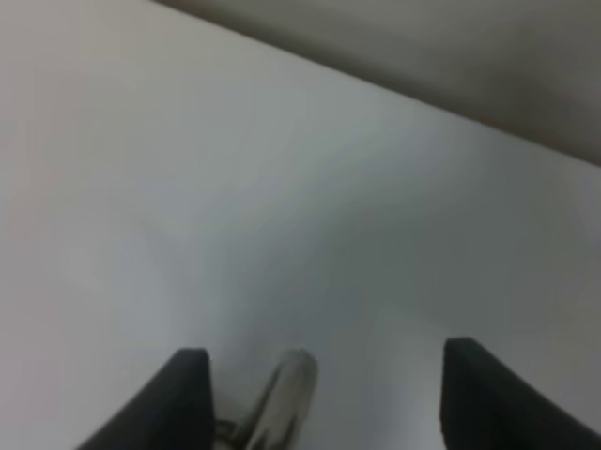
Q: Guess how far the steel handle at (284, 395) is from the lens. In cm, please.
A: I'd say 19.9 cm.
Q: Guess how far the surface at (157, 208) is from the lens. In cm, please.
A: I'd say 21.0 cm.
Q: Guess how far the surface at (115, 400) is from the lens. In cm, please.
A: I'd say 19.4 cm.
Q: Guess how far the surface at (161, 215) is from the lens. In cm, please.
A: I'd say 21.0 cm.
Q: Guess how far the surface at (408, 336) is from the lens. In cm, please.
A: I'd say 20.7 cm.
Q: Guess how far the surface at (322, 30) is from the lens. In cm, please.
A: I'd say 27.7 cm.
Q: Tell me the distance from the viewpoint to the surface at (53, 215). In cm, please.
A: The camera is 20.6 cm from the surface at (53, 215).
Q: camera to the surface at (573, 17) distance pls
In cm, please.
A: Somewhere near 23.1 cm.
